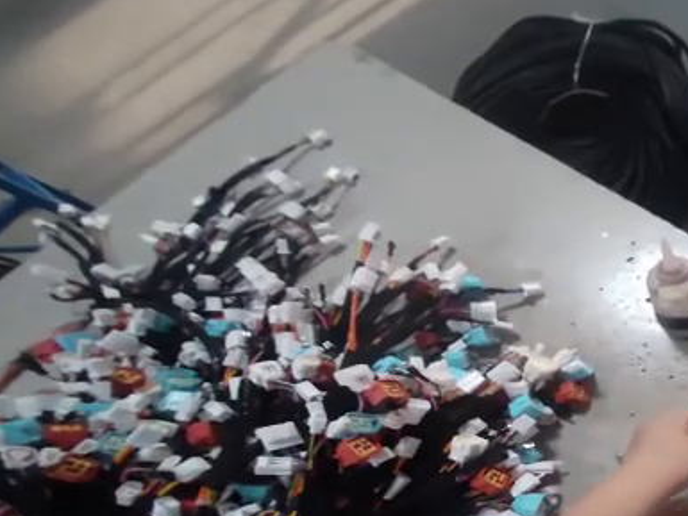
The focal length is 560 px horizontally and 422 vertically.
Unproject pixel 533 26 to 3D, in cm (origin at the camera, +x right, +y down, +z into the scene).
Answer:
(48.5, -78.2, 174.2)

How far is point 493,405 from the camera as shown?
537mm

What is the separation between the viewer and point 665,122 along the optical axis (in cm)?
132.6

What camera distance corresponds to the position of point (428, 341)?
64.9 centimetres

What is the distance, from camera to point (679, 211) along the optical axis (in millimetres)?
1316

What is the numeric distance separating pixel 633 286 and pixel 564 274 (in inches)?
3.40

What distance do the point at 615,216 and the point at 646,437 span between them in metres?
0.40

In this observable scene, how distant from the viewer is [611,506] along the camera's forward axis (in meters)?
0.28

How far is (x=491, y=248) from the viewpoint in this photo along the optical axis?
0.73 meters

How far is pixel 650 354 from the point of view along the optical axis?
516 millimetres

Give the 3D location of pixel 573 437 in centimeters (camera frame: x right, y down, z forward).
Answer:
(19.3, 21.3, 50.9)

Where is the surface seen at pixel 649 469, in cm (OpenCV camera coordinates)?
(17.1, 16.4, 30.2)

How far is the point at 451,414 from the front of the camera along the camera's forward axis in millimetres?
537

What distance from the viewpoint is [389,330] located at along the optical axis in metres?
0.62
